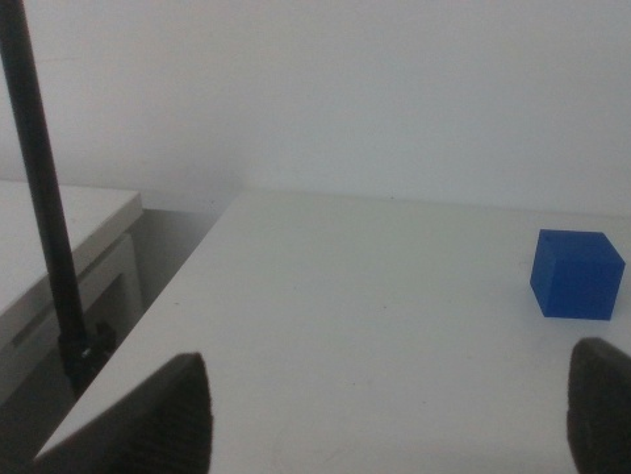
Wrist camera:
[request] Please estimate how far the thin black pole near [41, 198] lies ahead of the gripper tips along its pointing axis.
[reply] 321 millimeters
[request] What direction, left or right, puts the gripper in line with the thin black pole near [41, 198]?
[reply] Left
